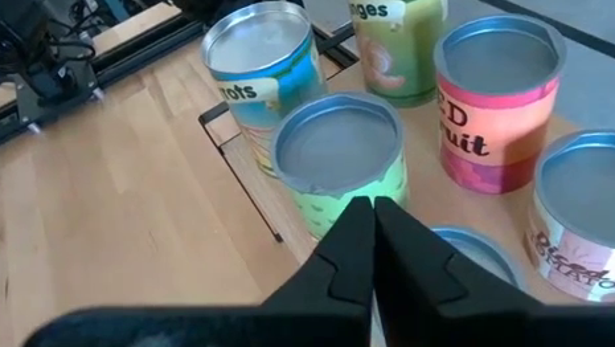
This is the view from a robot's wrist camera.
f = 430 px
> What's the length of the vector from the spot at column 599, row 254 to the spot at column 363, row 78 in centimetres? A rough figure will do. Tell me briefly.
They're about 22 cm apart.
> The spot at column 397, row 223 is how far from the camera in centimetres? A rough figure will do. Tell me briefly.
Its depth is about 9 cm.
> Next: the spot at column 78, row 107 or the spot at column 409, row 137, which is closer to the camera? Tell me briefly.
The spot at column 409, row 137, by the look of it.
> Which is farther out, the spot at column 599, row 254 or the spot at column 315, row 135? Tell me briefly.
The spot at column 315, row 135 lies farther out.
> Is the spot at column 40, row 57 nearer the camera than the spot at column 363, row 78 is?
No.
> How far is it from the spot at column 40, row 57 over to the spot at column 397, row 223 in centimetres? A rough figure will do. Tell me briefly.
Straight line: 73 cm.
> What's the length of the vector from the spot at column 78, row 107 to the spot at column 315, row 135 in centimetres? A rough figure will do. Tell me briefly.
The distance is about 63 cm.
